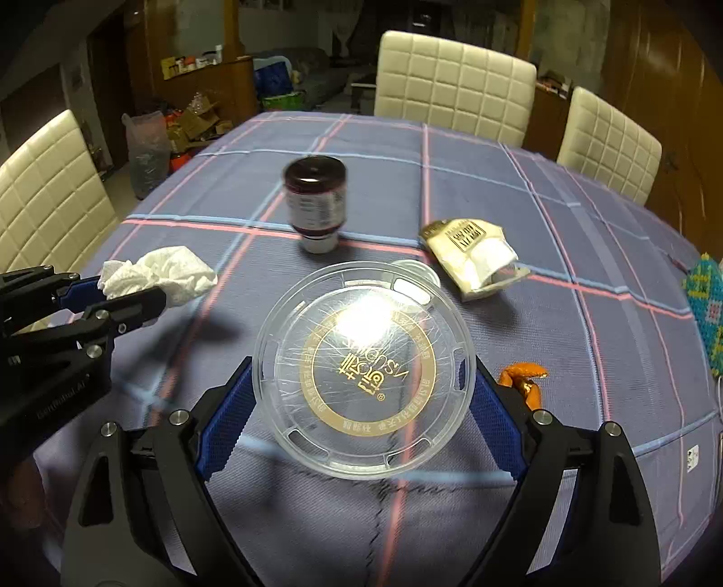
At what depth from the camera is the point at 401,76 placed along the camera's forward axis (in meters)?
0.52

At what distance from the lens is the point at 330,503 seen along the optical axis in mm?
108

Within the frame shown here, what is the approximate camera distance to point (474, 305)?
19.1 cm

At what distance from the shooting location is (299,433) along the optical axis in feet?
0.32

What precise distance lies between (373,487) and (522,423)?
0.09 m

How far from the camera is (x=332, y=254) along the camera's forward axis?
8.49 inches

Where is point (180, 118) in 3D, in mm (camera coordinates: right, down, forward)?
(-1413, -1342, 1529)

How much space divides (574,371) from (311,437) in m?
0.19

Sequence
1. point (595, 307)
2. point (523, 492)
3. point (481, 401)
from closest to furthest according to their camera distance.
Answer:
point (523, 492), point (481, 401), point (595, 307)

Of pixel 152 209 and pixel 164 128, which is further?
pixel 164 128

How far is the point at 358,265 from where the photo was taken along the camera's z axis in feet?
0.41

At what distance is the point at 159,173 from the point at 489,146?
89.15 inches

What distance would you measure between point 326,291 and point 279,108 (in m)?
2.63

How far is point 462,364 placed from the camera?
10.6cm

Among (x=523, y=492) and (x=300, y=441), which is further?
(x=300, y=441)

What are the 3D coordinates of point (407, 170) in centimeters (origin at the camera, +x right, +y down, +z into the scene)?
(5.7, -14.5, 31.5)

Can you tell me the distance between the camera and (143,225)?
0.24 m

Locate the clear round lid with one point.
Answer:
(363, 384)
